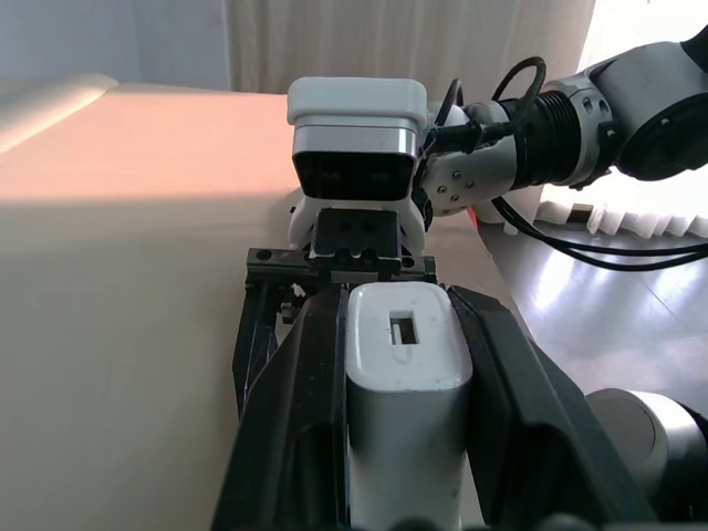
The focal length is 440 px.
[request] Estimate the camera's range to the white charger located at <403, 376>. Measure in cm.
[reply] approx. 7 cm
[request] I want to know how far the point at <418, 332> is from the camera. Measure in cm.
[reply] approx. 8 cm
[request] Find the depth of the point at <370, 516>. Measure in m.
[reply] approx. 0.08 m
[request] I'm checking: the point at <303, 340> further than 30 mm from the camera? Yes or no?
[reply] yes
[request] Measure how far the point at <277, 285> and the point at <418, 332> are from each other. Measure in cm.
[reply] approx. 11 cm
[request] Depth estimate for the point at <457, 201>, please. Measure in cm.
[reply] approx. 27 cm
